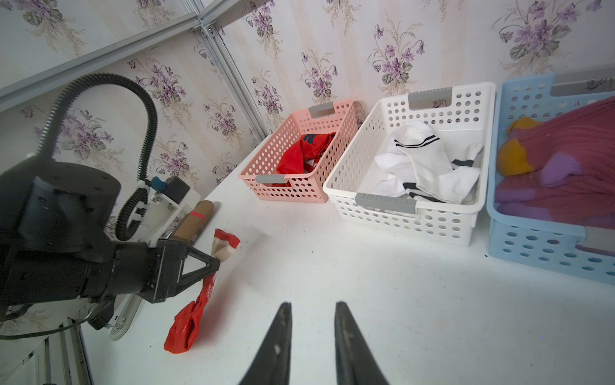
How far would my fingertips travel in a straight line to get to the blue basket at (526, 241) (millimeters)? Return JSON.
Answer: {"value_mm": 255}
